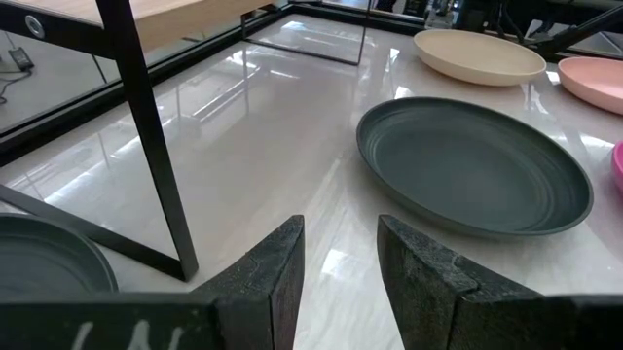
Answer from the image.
the dark grey plate at pixel <474, 170> offset from gripper (L/R) - Right 15 centimeters
gripper advance to level with the dark grey plate at pixel <474, 170> - 20 centimeters
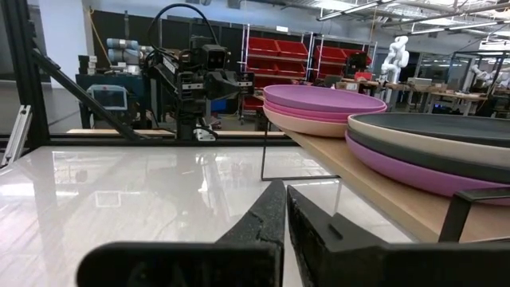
the pink plate at pixel <308, 127> offset from gripper (L/R) - Right 6 centimeters
gripper advance to level with the purple plate at pixel <427, 179> - 7 centimeters
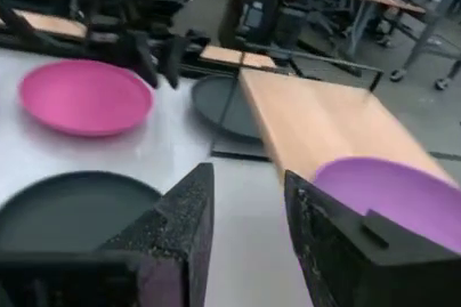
the dark grey plate at pixel <78, 207> offset from gripper (L/R) - Left 15 centimeters
gripper advance to level with the dark grey plate at pixel <78, 207> - 24 centimeters
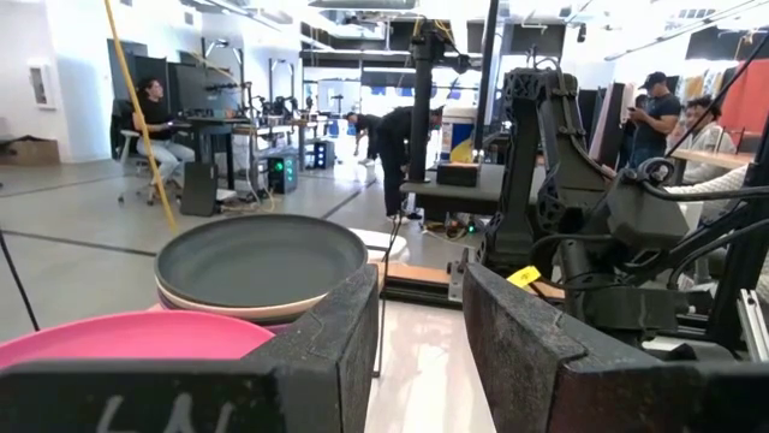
the pink plate at pixel <145, 334> offset from gripper (L/R) - Left 17 centimeters
gripper advance to level with the pink plate at pixel <145, 334> - 12 centimeters
